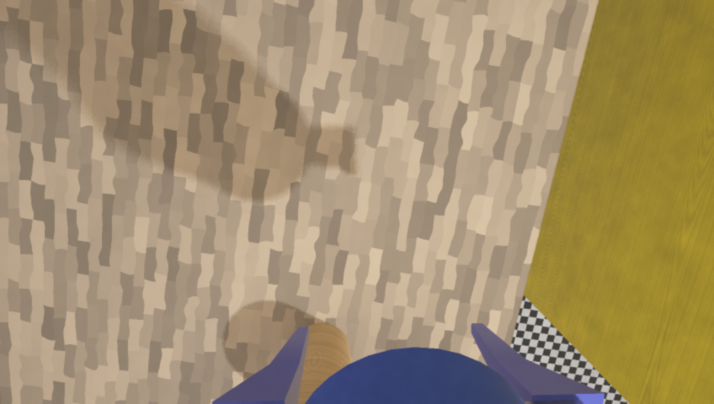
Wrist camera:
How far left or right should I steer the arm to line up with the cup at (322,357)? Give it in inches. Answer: Left: 1.4 in.
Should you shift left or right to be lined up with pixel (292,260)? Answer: Left.
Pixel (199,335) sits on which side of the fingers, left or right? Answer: Left.
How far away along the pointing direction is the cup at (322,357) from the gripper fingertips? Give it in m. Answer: Roughly 0.110 m.
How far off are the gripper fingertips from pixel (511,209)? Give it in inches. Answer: Roughly 7.9 in.
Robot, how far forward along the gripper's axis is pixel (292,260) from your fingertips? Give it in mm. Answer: Roughly 167 mm.
